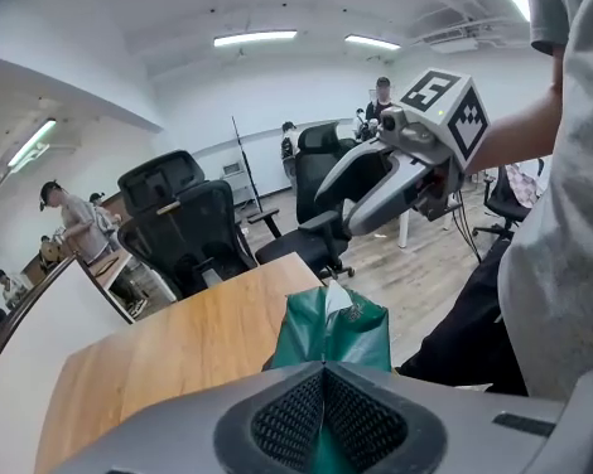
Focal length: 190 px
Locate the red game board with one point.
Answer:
I don't see a red game board.
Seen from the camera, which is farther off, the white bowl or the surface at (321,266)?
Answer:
This image doesn't seem to have a white bowl in it.
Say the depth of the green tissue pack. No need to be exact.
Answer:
0.1 m, roughly.
